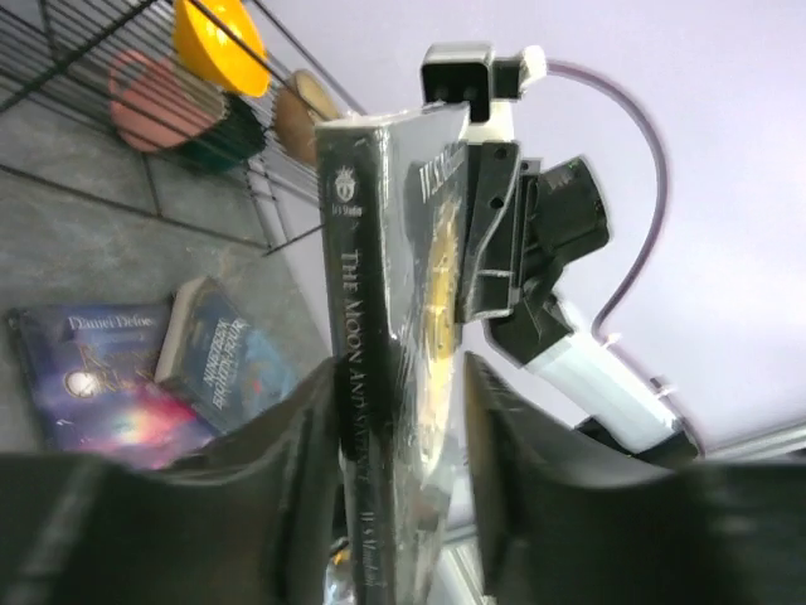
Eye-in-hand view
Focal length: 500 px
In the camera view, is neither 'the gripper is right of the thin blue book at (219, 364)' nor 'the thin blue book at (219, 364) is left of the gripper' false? Yes.
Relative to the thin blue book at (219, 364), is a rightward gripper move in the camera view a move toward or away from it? Away from.
